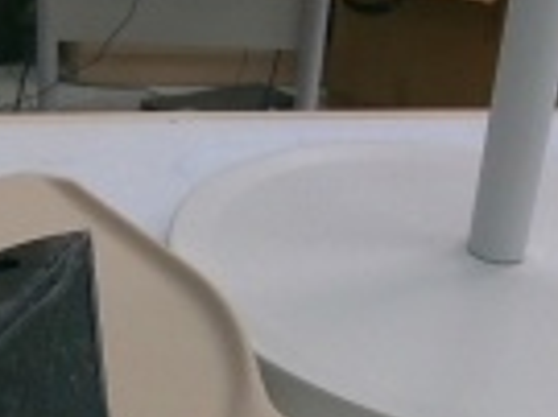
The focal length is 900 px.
How far off is the spatula seen at column 155, row 369 from whoever took this picture?

Close to 8.7in.

Give me the range from the camera to point column 527, row 220.

Somewhere near 11.1in.

Camera-to-point column 274, row 377 range?

It's 8.7in away.

What's the distance to point column 407, row 14 from the camera position?

I'd say 94.6in.

Looking at this photo, what's the depth of point column 254, row 303?

Estimated at 9.8in.

what is distance of point column 93, row 76 to the camera

That's 103.2in.

Any idea how far the spatula seen at column 155, row 369 is from point column 493, row 6?

About 86.0in apart.

